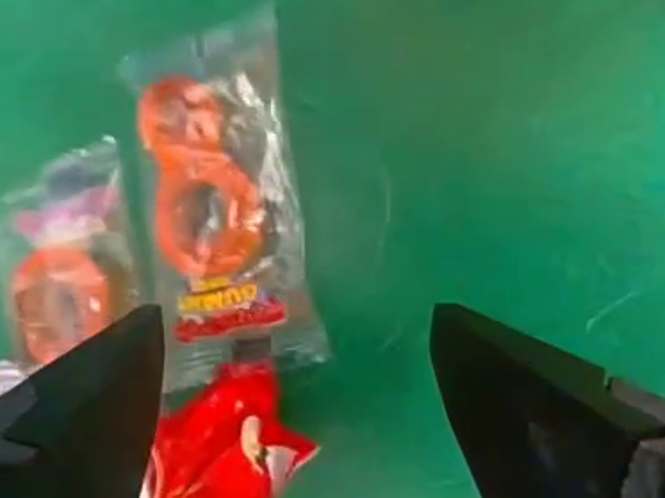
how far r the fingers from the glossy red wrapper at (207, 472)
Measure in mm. 34
